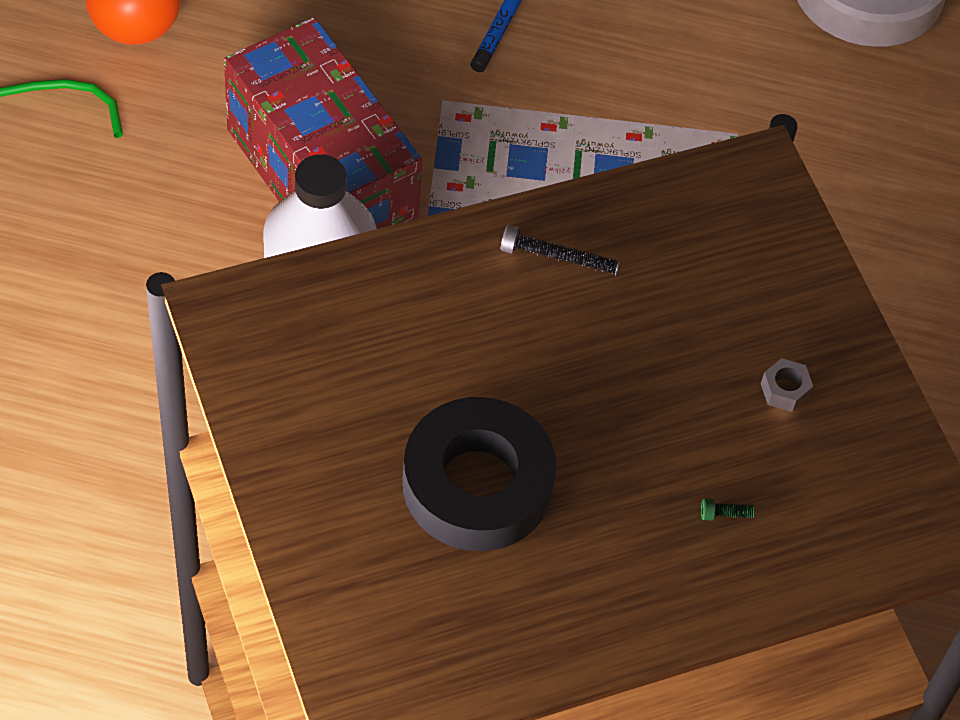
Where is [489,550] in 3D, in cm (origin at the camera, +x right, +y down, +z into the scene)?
(0.4, 8.0, 98.8)

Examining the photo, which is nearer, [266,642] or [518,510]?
[518,510]

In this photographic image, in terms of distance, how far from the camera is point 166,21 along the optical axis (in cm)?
163.4

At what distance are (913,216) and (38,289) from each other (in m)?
0.600

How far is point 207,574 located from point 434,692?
1.178 feet

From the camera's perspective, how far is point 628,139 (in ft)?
5.397

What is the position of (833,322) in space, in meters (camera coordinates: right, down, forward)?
(0.160, -0.017, 1.059)

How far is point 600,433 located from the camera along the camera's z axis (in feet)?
3.351

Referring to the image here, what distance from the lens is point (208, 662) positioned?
1396 millimetres

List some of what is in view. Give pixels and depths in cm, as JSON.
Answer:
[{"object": "box", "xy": [319, 113], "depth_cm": 153.9}]

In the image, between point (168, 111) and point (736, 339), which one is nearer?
point (736, 339)

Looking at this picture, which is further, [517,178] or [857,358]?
[517,178]

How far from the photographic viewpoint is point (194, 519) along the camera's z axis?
48.61 inches

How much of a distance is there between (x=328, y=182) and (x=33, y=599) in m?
0.318

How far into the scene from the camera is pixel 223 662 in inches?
49.61

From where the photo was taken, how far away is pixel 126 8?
1.614m

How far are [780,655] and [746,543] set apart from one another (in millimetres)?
148

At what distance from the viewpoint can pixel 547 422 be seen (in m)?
1.022
